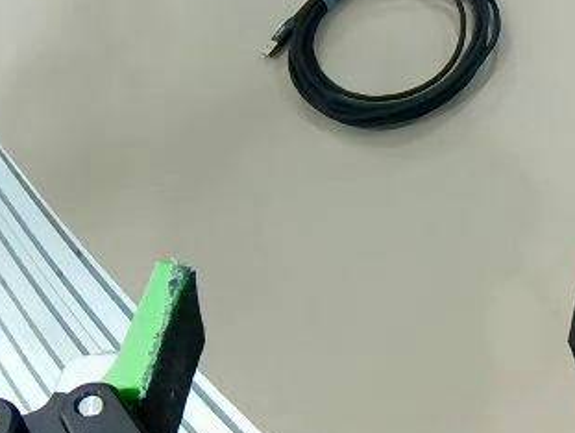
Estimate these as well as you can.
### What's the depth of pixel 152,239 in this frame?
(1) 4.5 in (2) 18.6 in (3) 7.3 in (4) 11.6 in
2

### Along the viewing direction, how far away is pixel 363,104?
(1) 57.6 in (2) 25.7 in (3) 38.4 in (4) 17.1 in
4

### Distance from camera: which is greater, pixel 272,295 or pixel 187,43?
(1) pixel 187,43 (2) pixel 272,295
1

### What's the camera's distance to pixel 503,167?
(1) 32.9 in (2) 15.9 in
2

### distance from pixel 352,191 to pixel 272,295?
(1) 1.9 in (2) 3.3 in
2

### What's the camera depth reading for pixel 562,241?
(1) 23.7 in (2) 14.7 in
2

